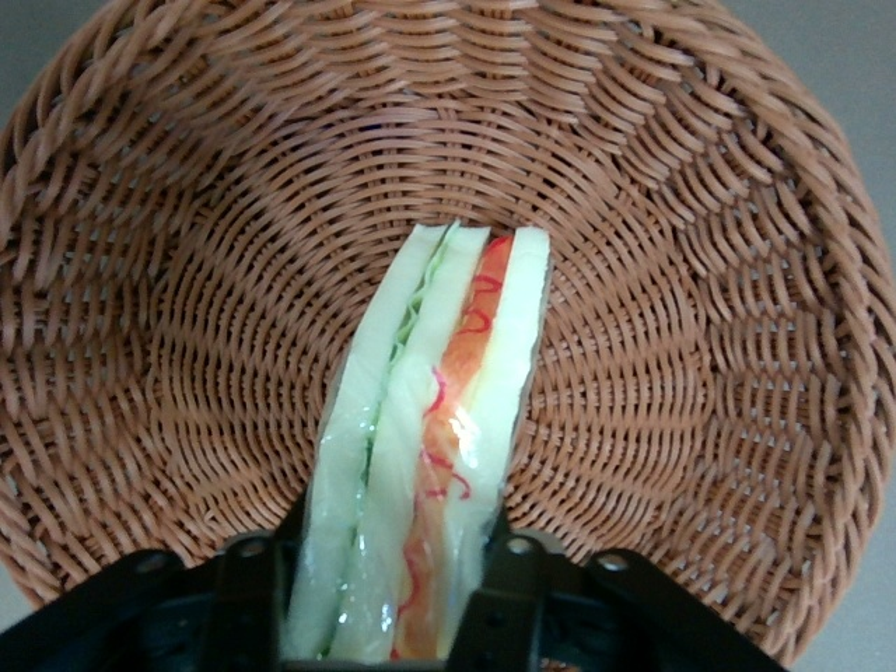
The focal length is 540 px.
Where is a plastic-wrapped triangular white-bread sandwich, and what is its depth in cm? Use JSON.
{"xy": [415, 447], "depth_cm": 13.5}
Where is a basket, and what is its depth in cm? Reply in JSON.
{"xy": [221, 167], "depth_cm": 18.9}
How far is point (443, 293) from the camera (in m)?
0.155
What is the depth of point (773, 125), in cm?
14.6
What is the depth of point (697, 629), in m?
0.088
